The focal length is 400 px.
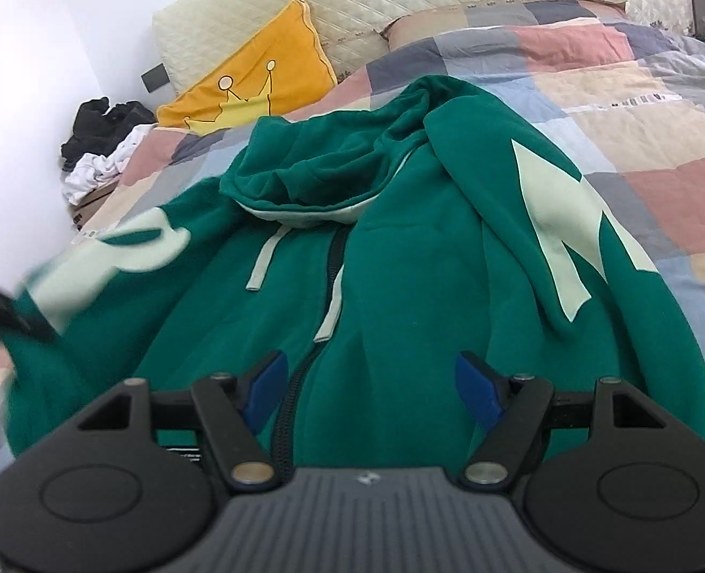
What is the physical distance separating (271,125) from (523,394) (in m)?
0.534

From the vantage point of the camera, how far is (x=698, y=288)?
21.1 cm

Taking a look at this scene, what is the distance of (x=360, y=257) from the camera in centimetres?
28.4

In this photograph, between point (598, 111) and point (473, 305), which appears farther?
point (598, 111)

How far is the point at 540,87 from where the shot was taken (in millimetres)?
603

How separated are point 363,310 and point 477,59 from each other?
692 mm

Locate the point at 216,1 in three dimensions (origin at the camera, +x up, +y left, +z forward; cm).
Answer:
(91.7, 46.0, 99.4)

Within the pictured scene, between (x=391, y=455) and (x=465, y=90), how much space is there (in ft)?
1.518

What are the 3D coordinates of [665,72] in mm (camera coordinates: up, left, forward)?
(402, -596, 497)

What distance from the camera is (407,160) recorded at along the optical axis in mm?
383

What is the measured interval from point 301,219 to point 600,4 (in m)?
1.077

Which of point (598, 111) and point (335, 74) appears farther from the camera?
point (335, 74)

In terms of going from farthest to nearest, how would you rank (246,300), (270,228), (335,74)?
(335,74)
(270,228)
(246,300)

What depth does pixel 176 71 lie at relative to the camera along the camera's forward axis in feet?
3.842

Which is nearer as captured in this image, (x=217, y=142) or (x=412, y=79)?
(x=412, y=79)

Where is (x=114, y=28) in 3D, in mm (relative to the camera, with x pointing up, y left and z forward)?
(1050, 1013, 1172)

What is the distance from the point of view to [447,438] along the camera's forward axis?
184 millimetres

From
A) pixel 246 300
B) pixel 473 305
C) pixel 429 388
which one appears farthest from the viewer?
pixel 246 300

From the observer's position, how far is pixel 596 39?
1.910 ft

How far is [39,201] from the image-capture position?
1.121 meters

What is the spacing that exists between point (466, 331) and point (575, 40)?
0.746 metres

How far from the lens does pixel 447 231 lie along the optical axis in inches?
11.42

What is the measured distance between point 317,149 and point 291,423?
1.309ft
